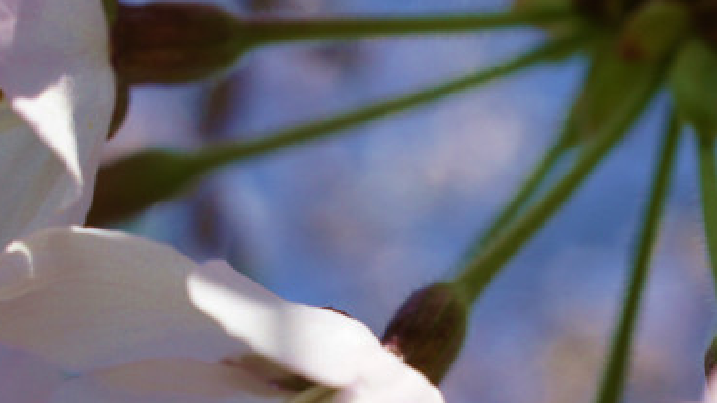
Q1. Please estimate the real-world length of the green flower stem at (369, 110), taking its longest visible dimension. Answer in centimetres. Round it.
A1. 2 centimetres

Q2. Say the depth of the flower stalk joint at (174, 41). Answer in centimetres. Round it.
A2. 9 centimetres

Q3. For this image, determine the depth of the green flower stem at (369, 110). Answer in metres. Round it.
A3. 0.09 metres

